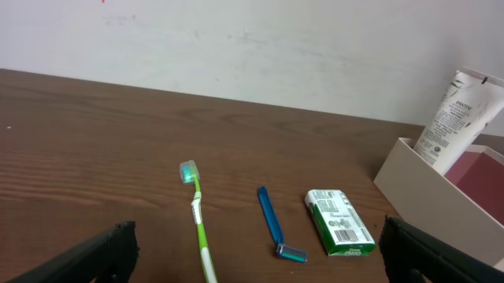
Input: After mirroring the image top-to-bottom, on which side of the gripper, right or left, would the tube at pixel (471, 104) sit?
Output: Right.
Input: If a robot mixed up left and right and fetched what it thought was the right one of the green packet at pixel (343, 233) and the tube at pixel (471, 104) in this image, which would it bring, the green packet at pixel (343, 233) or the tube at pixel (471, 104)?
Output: The green packet.
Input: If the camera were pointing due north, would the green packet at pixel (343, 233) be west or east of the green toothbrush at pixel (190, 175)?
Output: East.
